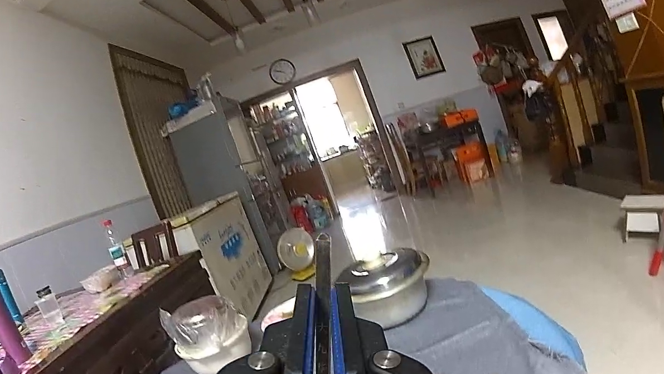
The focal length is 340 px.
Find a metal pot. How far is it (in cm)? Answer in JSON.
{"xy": [388, 286], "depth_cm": 62.8}
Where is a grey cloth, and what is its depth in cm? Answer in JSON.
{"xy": [462, 336], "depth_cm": 53.0}
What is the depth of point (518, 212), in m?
2.474
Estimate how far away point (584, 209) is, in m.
1.962
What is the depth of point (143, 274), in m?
1.063
